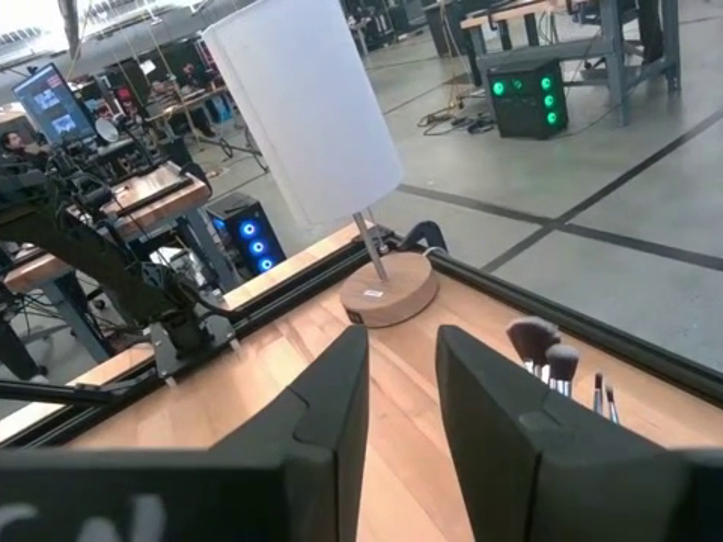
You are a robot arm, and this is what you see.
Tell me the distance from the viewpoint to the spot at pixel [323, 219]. Around 0.58 m.
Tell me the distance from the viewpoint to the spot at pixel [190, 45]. Around 4.24 m.
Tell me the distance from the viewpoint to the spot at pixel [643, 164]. Around 2.53 m.
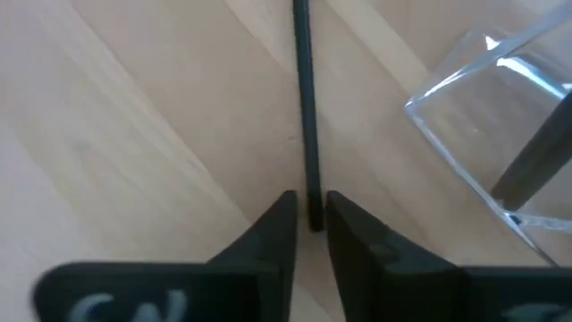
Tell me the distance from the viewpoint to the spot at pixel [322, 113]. Around 0.10 m.
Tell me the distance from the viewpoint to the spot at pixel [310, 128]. Around 0.10 m.
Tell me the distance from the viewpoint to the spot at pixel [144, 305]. Around 0.04 m.
